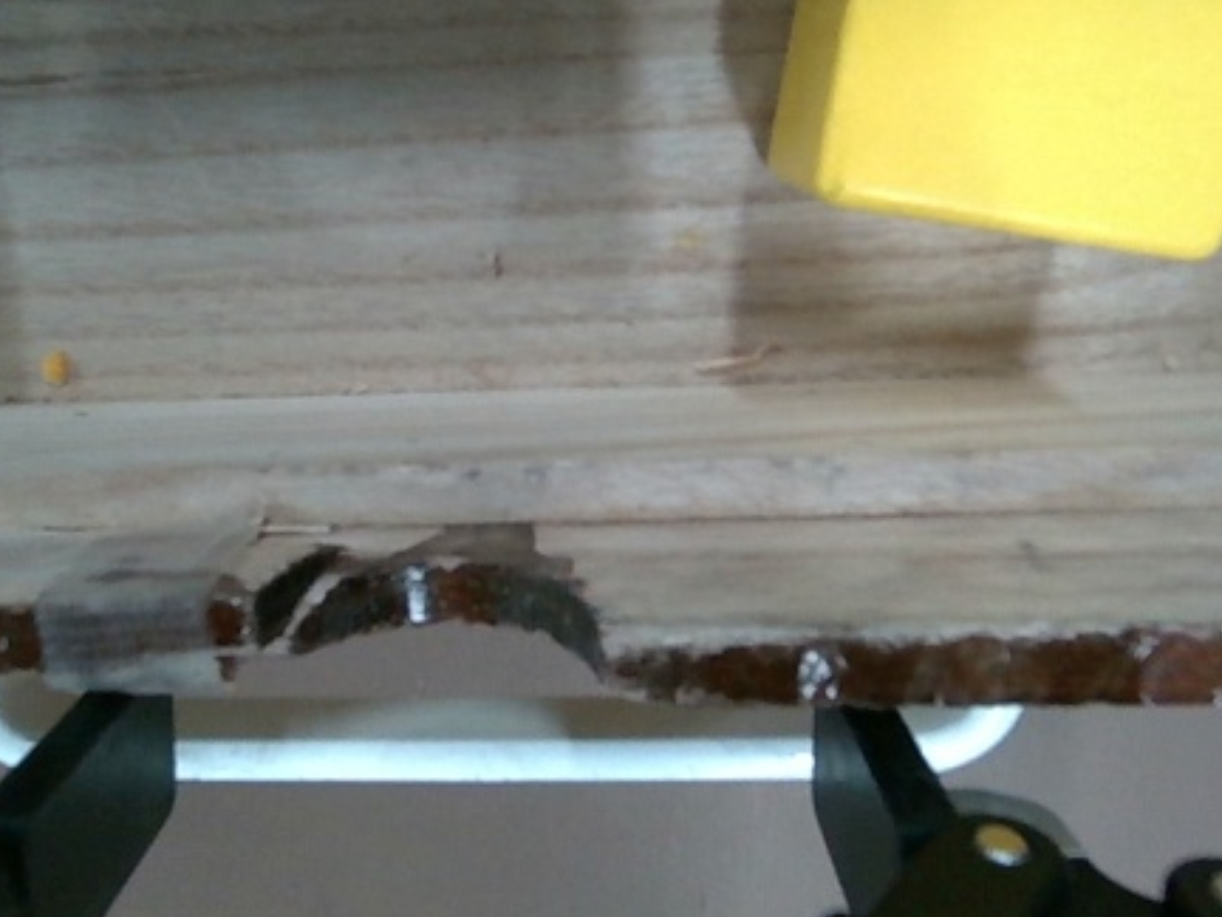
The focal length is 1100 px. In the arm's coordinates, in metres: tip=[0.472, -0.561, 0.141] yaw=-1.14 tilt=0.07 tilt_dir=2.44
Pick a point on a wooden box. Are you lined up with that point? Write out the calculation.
Wooden box: pixel (272, 35)
Going straight down, the gripper lands at: (515, 625)
Error right in the image ≈ -0.037 m
Error up in the image ≈ 0.105 m
Image right, in the arm's axes = (cos(yaw), sin(yaw)) = (cos(-1.14), sin(-1.14)) = (0.418, -0.909)
Image up, in the arm's axes = (-sin(yaw), cos(yaw)) = (0.909, 0.418)
Move = error right × image right + error up × image up = -0.037 × (0.418, -0.909) + 0.105 × (0.909, 0.418) = (0.080, 0.078) m
New position = tip + move = (0.472, -0.561) + (0.080, 0.078) = (0.552, -0.483) m
Length of the move = √(0.080² + 0.078²) = 0.112 m
Lined up (within 0.02 m)? 0.112 ≥ 0.02, so no
